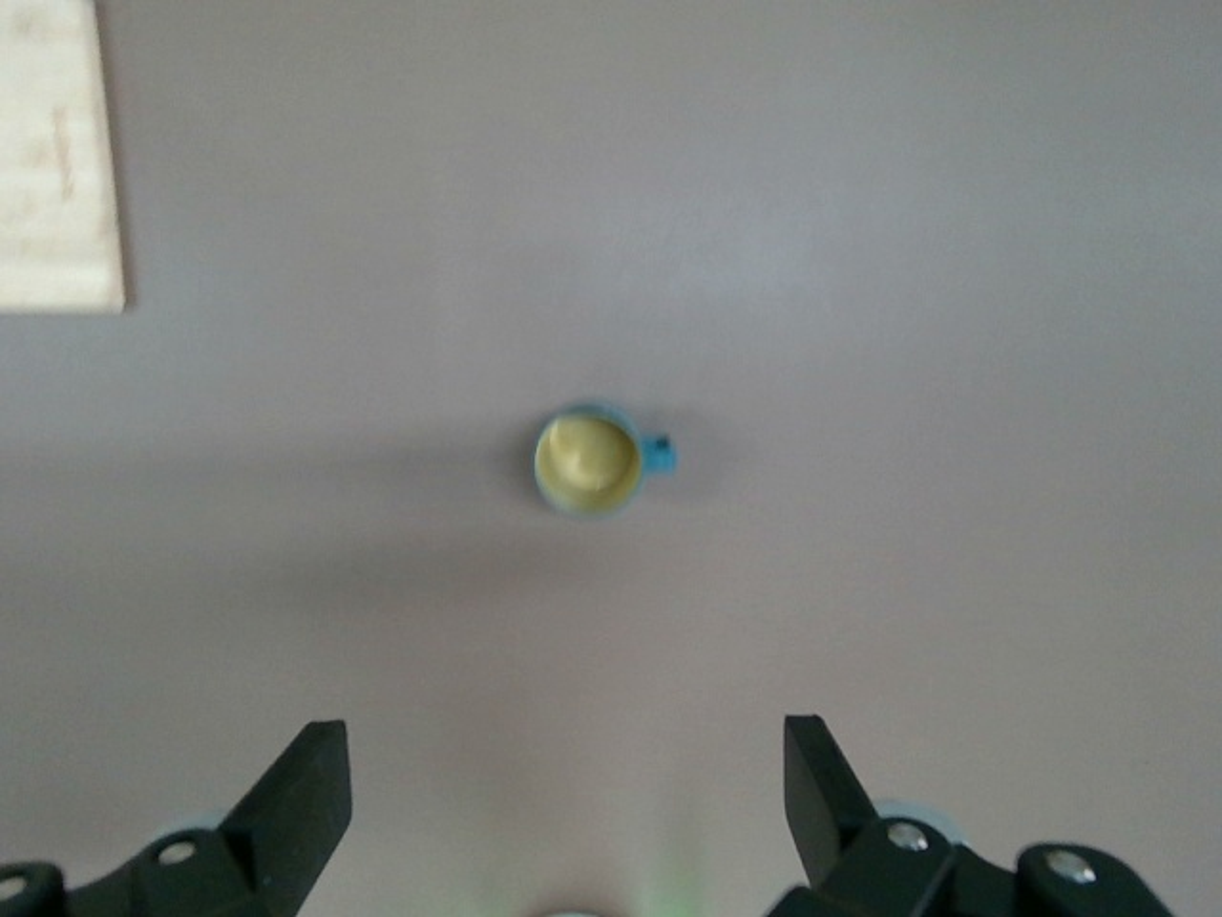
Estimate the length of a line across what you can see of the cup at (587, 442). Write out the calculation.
Physical span ≈ 9.5 cm
Opposite edges: (563, 409), (629, 500)
Span in pixels = √((629 - 563)² + (500 - 409)²) = 112 px
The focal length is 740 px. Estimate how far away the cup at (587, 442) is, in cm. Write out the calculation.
Distance from the camera = focal length × physical span / span in pixels = 740 × 9.5 / 112 = 62.8 cm
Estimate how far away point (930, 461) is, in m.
0.636
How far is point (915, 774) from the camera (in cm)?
68.6
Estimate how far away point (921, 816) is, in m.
0.693
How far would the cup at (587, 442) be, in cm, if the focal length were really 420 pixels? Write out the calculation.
Distance from the camera = focal length × physical span / span in pixels = 420 × 9.5 / 112 = 35.6 cm
